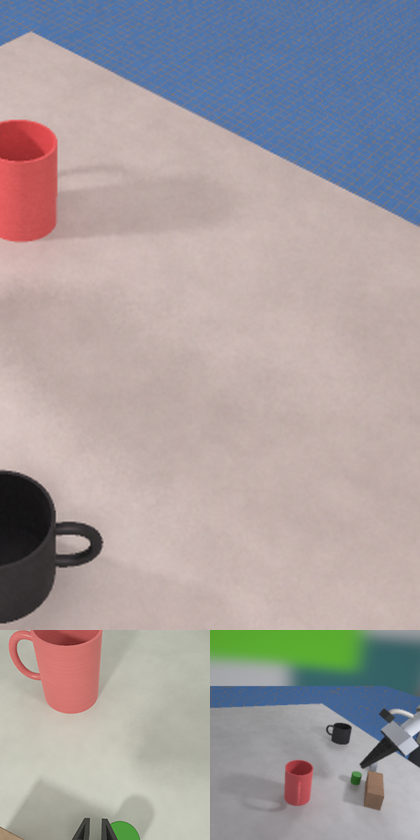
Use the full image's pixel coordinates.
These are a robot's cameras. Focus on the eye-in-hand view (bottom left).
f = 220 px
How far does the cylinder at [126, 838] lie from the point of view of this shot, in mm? Roughly 196 mm.
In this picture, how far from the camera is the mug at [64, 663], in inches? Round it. Close to 9 in.
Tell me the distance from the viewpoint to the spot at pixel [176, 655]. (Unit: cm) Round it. About 40 cm.
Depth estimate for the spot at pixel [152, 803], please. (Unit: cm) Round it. Roughly 25 cm from the viewpoint.
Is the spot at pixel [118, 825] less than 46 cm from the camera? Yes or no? Yes.
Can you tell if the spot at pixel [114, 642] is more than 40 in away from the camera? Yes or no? No.
